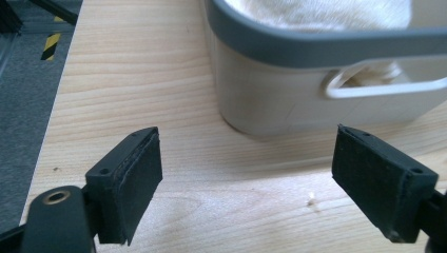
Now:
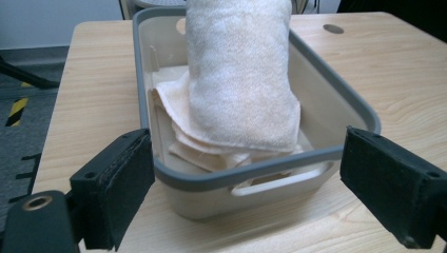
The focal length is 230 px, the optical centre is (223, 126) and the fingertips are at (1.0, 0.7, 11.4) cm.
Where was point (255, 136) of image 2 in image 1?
[366, 14]
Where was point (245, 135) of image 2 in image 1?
[350, 10]
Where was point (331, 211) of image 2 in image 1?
[429, 149]
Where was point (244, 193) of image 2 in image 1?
[338, 94]
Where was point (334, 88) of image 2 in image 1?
out of view
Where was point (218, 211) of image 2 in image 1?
[287, 126]
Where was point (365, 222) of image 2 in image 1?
out of view
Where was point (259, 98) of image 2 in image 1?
out of view
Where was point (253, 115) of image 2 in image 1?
out of view
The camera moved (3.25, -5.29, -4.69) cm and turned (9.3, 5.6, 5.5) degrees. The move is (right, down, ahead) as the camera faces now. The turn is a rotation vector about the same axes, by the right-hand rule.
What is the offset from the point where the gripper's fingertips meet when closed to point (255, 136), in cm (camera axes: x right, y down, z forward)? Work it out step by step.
Match in image 1: (366, 14)
Lens distortion: small
With the camera's turn undone = (366, 14) rotated by (-9.3, -5.6, -5.5) degrees = (321, 51)
Parallax in y = 51 - 136 = -85 px
Pixels from centre = 51 - 126 = -75 px
Depth = (focal length * move down - pixels from centre * move ahead) / parallax = (230 * (-5.29) - (-75) * (-4.69)) / (-85) = (-1216.7 - 351.75) / (-85) = -1568.45 / (-85) = 18.5 cm
Right of the camera = (x - centre x) * depth / focal length = (255 - 223) * 18.5 / 230 = 2.6 cm
Down from the camera = (y - centre y) * depth / focal length = (136 - 126) * 18.5 / 230 = 0.8 cm
From the fingertips = (right, down, depth) - fingertips = (2.6, 0.8, 18.5) - (1.0, 0.7, 11.4) = (1.6, 0.1, 7.1) cm
Would closing now pinch that exact spot? no
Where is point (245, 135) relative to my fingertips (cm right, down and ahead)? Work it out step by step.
Match in image 1: (350, 10)
Lens distortion: small
With the camera's turn undone = (350, 10) rotated by (-9.3, -5.6, -5.5) degrees = (306, 48)
Parallax in y = 48 - 135 = -87 px
Pixels from centre = 48 - 126 = -78 px
Depth = (focal length * move down - pixels from centre * move ahead) / parallax = (230 * (-5.29) - (-78) * (-4.69)) / (-87) = (-1216.7 - 365.82) / (-87) = -1582.52 / (-87) = 18.2 cm
Right of the camera = (x - centre x) * depth / focal length = (245 - 223) * 18.2 / 230 = 1.7 cm
Down from the camera = (y - centre y) * depth / focal length = (135 - 126) * 18.2 / 230 = 0.7 cm
From the fingertips = (right, down, depth) - fingertips = (1.7, 0.7, 18.2) - (1.0, 0.7, 11.4) = (0.7, 0.0, 6.8) cm
Would closing now pinch that exact spot? no
